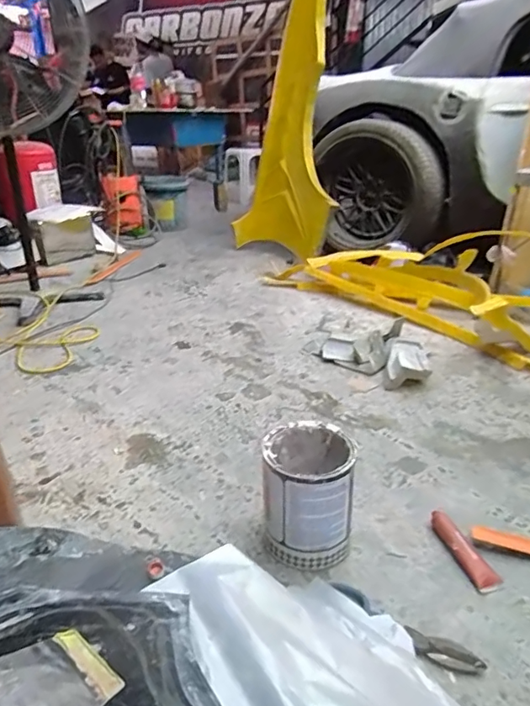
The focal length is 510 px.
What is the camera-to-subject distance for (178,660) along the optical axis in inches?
18.80

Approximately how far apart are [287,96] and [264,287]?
1.02 meters

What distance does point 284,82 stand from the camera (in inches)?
100.69

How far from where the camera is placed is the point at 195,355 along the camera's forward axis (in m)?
1.68

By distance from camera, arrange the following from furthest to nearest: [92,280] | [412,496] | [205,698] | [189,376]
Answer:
[92,280]
[189,376]
[412,496]
[205,698]

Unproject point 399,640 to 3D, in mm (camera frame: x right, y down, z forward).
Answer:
(202, 433, 763)

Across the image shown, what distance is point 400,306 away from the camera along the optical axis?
2.01m

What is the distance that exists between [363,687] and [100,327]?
1.54 m

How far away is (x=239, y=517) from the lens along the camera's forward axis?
1002 millimetres

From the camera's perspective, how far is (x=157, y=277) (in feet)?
7.91

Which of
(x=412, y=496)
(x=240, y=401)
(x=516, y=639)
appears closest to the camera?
(x=516, y=639)

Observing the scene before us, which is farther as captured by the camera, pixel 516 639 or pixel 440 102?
pixel 440 102

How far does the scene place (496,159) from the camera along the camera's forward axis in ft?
7.24

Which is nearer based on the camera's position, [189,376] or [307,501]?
[307,501]

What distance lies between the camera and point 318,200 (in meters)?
2.43

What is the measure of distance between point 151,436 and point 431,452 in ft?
2.24

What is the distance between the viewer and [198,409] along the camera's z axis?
1.35 m

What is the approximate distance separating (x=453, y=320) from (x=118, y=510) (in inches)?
57.52

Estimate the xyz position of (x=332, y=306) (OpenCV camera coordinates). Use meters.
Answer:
(0.286, -0.197, 2.133)

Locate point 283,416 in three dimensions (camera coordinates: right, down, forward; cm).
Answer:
(4.8, 16.9, 134.6)

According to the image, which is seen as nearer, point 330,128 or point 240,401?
point 240,401

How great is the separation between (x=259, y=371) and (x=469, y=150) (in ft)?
4.69

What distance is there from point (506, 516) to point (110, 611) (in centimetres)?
83.2
